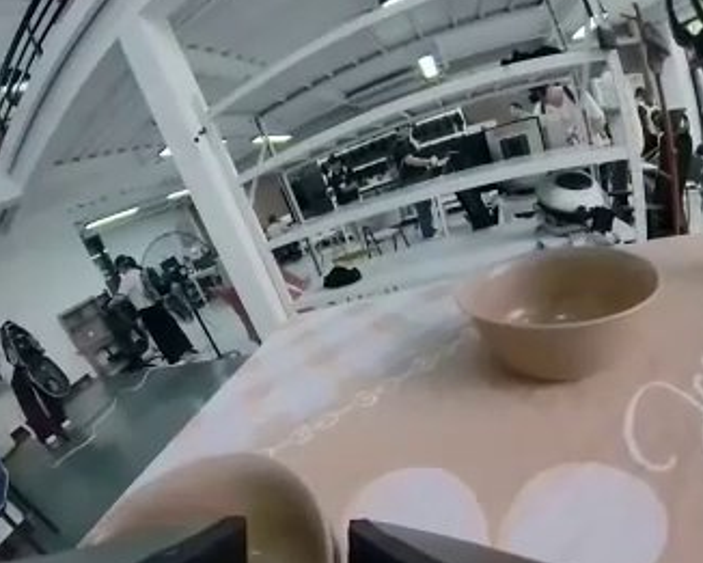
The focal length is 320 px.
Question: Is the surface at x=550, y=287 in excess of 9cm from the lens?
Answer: yep

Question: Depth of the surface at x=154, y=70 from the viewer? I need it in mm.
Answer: approximately 1590mm

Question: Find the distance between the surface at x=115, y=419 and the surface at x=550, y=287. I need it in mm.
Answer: approximately 3285mm

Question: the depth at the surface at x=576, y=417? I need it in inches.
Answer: approximately 5.5in

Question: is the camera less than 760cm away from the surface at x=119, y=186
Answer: yep

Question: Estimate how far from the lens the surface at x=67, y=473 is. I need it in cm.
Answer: approximately 162.6cm

